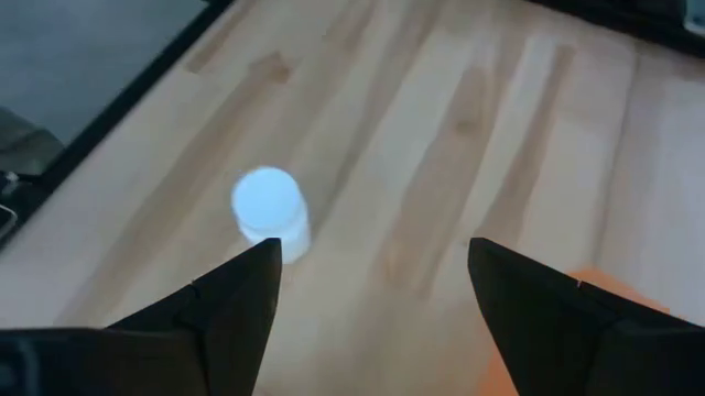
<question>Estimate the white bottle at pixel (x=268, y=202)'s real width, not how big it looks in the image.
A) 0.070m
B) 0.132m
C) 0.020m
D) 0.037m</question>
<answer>D)</answer>
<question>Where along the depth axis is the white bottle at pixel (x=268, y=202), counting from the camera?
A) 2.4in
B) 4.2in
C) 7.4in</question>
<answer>C)</answer>
